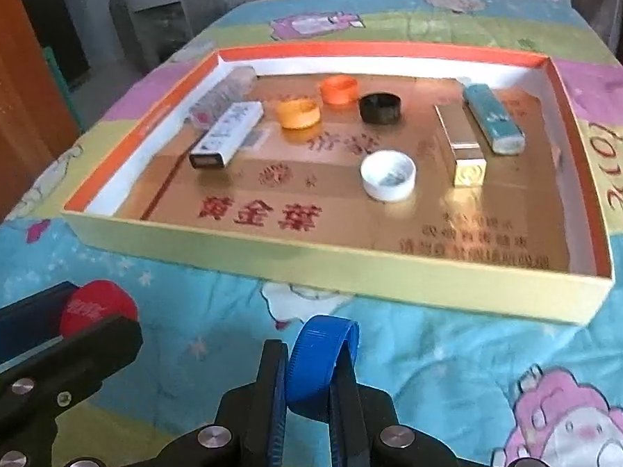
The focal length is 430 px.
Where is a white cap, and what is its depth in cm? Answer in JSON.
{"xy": [388, 175], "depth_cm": 24.2}
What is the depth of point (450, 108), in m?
0.257
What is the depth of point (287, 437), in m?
0.157
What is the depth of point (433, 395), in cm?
15.8
